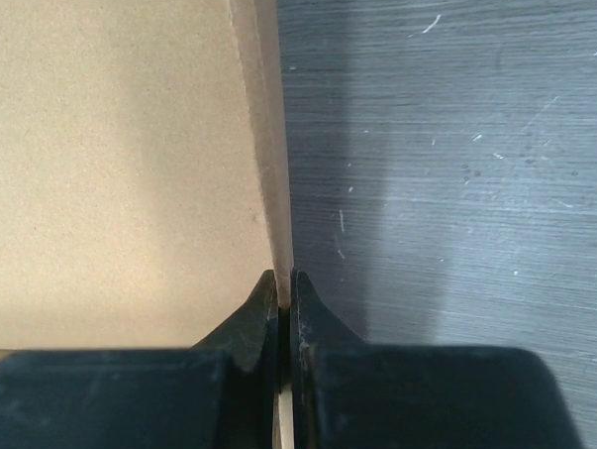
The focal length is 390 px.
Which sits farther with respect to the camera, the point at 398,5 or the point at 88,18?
the point at 398,5

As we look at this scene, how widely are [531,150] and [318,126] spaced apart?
133mm

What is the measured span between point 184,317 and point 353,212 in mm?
141

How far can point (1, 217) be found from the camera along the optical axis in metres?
0.186

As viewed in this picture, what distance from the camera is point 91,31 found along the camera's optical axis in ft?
0.454

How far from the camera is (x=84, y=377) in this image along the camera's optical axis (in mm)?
32

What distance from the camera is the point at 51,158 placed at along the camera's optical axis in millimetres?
166

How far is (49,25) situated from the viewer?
139mm

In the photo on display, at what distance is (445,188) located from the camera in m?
0.259

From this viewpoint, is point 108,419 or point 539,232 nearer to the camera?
point 108,419

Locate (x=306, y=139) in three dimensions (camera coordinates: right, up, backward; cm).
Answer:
(0.5, 6.0, -27.3)

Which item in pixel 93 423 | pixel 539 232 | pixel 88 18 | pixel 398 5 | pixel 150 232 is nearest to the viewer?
pixel 93 423

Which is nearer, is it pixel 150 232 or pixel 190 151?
pixel 190 151

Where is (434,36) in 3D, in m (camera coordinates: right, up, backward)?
(0.080, 0.111, -0.231)

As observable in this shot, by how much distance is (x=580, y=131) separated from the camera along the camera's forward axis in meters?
0.227

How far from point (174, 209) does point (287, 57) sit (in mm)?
145

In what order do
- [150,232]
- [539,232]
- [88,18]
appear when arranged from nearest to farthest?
[88,18], [150,232], [539,232]

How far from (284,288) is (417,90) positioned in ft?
0.586

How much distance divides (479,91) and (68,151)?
224 millimetres

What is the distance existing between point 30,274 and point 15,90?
9.8cm

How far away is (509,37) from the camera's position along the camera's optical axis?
22.1 cm

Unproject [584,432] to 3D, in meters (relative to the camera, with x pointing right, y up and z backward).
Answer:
(0.213, -0.155, -0.291)

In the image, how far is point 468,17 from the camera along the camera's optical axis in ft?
0.731
